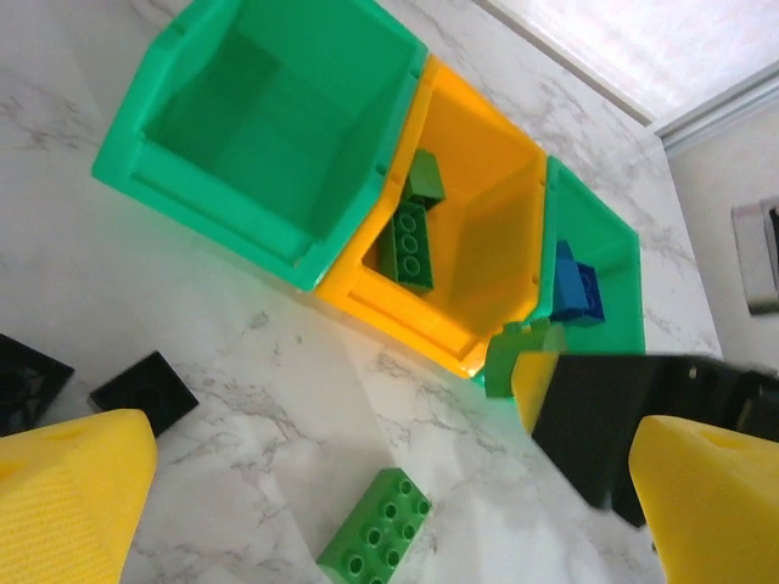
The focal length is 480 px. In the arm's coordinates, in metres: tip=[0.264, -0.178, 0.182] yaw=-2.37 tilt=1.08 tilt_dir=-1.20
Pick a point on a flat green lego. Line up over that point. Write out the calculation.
Flat green lego: pixel (375, 542)
Where the gripper would land: (176, 474)
Offset right in the picture ≈ 0.099 m
Offset up in the picture ≈ -0.030 m
Picture right, in the arm's axes = (cos(yaw), sin(yaw)) = (cos(-2.37), sin(-2.37)) = (-0.717, -0.697)
Picture up, in the arm's axes = (-sin(yaw), cos(yaw)) = (0.697, -0.717)
Move = offset right × picture right + offset up × picture up = 0.099 × (-0.717, -0.697) + (-0.030) × (0.697, -0.717) = (-0.092, -0.047) m
Goal = tip + move = (0.264, -0.178) + (-0.092, -0.047) = (0.172, -0.225) m
Distance to move = √((-0.092)² + (-0.047)²) = 0.103 m
Lined up before the move (within 0.02 m)? 0.103 ≥ 0.02, so no
